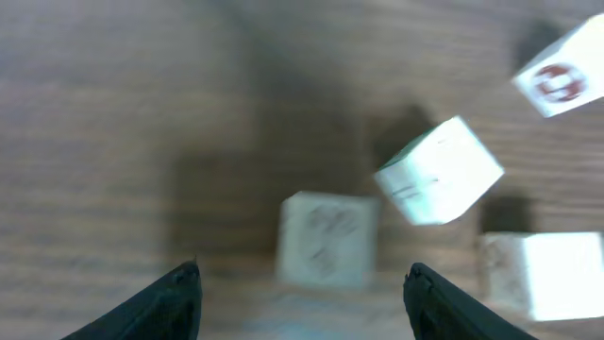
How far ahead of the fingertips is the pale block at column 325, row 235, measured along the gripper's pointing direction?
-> 1.7cm
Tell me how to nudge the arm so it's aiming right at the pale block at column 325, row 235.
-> Right: 0.8cm; up: 0.3cm
